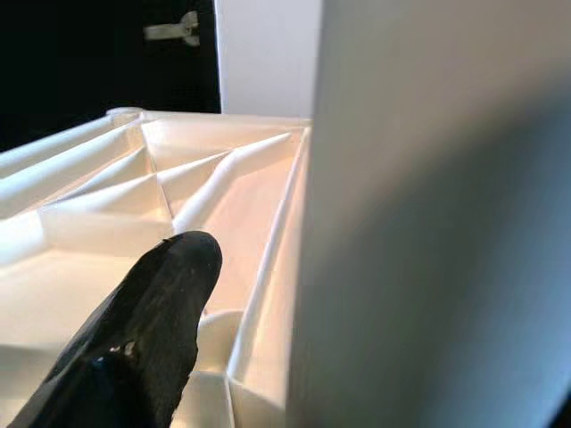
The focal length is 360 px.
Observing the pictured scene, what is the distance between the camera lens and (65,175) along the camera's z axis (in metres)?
0.301

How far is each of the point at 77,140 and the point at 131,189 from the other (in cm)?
15.6

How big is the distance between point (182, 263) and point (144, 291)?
0.011 m

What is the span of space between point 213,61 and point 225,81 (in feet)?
0.133

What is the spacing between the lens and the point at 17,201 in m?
0.244

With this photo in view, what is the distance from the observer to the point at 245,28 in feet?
2.065

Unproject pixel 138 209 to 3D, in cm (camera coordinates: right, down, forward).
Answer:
(-10.6, 0.3, 25.6)

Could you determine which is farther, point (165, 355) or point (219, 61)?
point (219, 61)

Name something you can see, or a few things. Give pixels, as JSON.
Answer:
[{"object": "leg", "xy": [446, 224]}]

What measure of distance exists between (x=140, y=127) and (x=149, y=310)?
1.361 feet

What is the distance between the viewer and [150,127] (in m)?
0.433

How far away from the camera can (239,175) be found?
0.333 meters

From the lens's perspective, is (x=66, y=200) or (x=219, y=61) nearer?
(x=66, y=200)

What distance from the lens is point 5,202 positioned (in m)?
0.242

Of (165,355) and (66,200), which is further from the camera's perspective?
(66,200)

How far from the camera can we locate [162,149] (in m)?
0.369

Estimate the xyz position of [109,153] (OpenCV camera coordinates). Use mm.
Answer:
(-181, -53, 365)

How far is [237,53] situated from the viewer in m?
0.651
